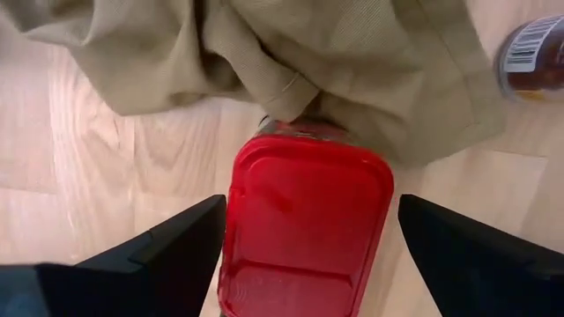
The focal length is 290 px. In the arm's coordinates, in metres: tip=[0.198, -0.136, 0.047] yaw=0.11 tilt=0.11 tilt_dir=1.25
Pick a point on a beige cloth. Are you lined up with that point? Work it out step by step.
Beige cloth: pixel (265, 53)
Spot straight below the gripper: (310, 210)
Offset right in the picture ≈ -0.017 m
Offset up in the picture ≈ 0.058 m
Picture right, in the arm's axes = (cos(yaw), sin(yaw)) = (cos(0.11), sin(0.11)) = (0.994, 0.110)
Picture up, in the arm's axes = (-sin(yaw), cos(yaw)) = (-0.110, 0.994)
Move = offset right · picture right + offset up · picture up = -0.017 · (0.994, 0.110) + 0.058 · (-0.110, 0.994) = (-0.023, 0.056) m
Target = tip + move = (0.198, -0.136) + (-0.023, 0.056) = (0.175, -0.080) m
Distance to move = √((-0.023)² + 0.056²) = 0.061 m
Lined up (within 0.02 m)? 0.061 ≥ 0.02, so no
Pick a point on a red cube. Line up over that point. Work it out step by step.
Red cube: pixel (305, 224)
Spot straight below the gripper: (310, 210)
Offset right in the picture ≈ -0.006 m
Offset up in the picture ≈ 0.009 m (as if seen from straight overhead; perspective puts the point's pixel below the landing spot)
Picture right, in the arm's axes = (cos(yaw), sin(yaw)) = (cos(0.11), sin(0.11)) = (0.994, 0.110)
Picture up, in the arm's axes = (-sin(yaw), cos(yaw)) = (-0.110, 0.994)
Move = offset right · picture right + offset up · picture up = -0.006 · (0.994, 0.110) + 0.009 · (-0.110, 0.994) = (-0.007, 0.008) m
Target = tip + move = (0.198, -0.136) + (-0.007, 0.008) = (0.191, -0.128) m
Distance to move = √((-0.007)² + 0.008²) = 0.011 m
Lined up to begin with (within 0.02 m)? 0.011 < 0.02, so yes
